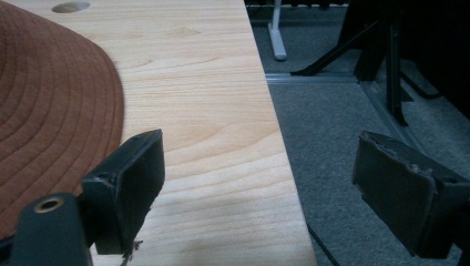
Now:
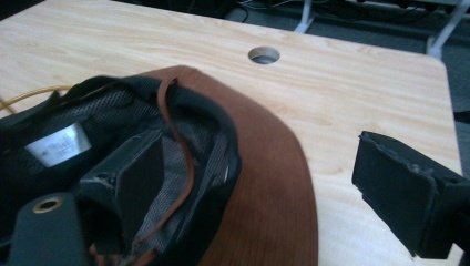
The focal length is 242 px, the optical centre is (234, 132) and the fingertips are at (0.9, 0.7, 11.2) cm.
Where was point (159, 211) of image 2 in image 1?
out of view
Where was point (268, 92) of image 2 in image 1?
[75, 29]
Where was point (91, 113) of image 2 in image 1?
out of view
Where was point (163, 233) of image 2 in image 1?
out of view
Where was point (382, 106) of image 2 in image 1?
[191, 17]
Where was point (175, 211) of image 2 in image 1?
out of view
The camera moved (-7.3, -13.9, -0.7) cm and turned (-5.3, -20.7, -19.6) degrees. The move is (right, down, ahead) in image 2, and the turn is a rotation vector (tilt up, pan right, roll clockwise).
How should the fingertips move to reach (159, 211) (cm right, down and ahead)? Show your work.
Match in image 1: out of view, so can't triangulate
Depth ≈ 21.6 cm
Right of the camera = (x − centre x) × depth ÷ focal length = (159 − 234) × 21.6 ÷ 242 = -6.7 cm
Down from the camera = (y − centre y) × depth ÷ focal length = (211 − 132) × 21.6 ÷ 242 = 7.1 cm
From the fingertips = (right, down, depth) − fingertips = (-6.7, 7.1, 21.6) − (0.9, 0.7, 11.2) = (-7.6, 6.4, 10.4) cm
Would the fingertips close on that exact spot? no
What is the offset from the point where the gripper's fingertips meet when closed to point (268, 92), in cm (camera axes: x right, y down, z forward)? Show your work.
Match in image 1: (75, 29)
Lens distortion: small
Without the rotation = (75, 29) rotated by (5.3, 20.7, 19.6) degrees = (215, -14)
Parallax in y = -14 − 92 = -106 px
Pixels from centre = -14 − 132 = -146 px
Depth = (focal length × move down − pixels from centre × move ahead) ÷ parallax = (242 × (-13.9) − (-146) × (-0.7)) ÷ (-106) = (-3363.8 − 102.2) ÷ (-106) = -3466 ÷ (-106) = 32.7 cm
Right of the camera = (x − centre x) × depth ÷ focal length = (268 − 234) × 32.7 ÷ 242 = 4.6 cm
Down from the camera = (y − centre y) × depth ÷ focal length = (92 − 132) × 32.7 ÷ 242 = -5.4 cm
From the fingertips = (right, down, depth) − fingertips = (4.6, -5.4, 32.7) − (0.9, 0.7, 11.2) = (3.7, -6.1, 21.5) cm
Would the fingertips close on that exact spot? no
